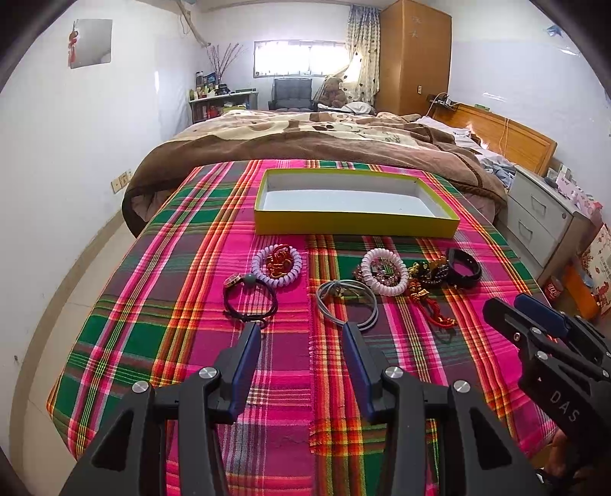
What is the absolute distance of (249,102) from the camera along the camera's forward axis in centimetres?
219.2

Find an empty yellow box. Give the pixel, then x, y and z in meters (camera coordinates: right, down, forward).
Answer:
[354, 225], at (0.063, -0.050, 0.277)

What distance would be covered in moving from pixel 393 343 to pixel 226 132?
1.010 metres

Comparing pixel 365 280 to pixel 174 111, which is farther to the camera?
pixel 174 111

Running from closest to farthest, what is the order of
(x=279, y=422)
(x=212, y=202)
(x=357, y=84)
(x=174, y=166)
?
(x=279, y=422)
(x=212, y=202)
(x=174, y=166)
(x=357, y=84)

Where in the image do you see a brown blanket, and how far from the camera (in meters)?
[305,141], 0.836 meters

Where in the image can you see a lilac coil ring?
(276, 265)

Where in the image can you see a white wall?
(57,152)

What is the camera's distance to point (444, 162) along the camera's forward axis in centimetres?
81.0

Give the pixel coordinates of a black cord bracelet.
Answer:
(250, 300)

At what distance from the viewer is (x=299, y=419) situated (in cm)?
13.4

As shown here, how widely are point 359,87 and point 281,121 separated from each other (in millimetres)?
1974

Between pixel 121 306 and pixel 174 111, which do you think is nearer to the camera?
pixel 121 306

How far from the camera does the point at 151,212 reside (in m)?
0.845

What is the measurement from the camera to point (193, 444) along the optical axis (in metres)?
0.043

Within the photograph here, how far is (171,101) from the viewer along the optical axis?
1.613 meters

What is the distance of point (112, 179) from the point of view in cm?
112.3

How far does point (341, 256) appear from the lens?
25.8cm

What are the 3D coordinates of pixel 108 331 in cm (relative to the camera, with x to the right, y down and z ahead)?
(-19.2, 6.4, 16.6)

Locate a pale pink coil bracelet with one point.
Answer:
[385, 276]

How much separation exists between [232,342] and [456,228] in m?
0.319

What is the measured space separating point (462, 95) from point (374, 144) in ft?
5.404

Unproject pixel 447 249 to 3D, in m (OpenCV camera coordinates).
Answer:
(0.180, -0.022, 0.253)
